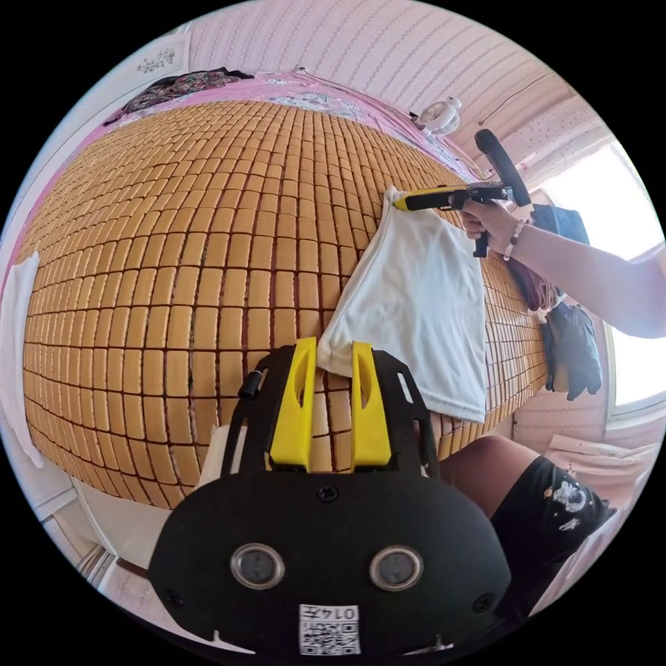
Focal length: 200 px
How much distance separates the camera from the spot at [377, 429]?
6.9 cm
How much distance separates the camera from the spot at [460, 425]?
19.5 cm
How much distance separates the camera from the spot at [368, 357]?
10.5 cm
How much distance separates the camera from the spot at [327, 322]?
15.5 cm
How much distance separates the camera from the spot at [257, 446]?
6.1 cm
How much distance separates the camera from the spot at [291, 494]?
4.4 cm
